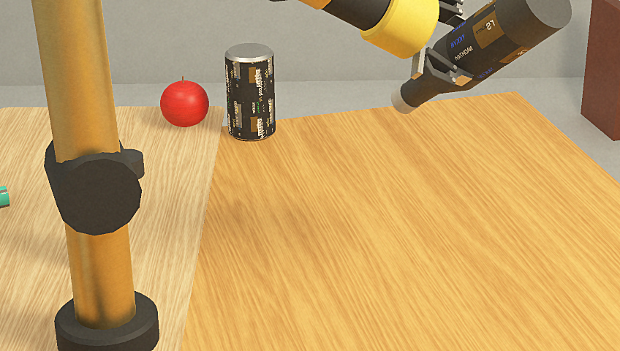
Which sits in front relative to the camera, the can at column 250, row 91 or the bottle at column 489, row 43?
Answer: the bottle
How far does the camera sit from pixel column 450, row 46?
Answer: 3.8 ft
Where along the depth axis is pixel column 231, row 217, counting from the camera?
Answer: 4.7 ft
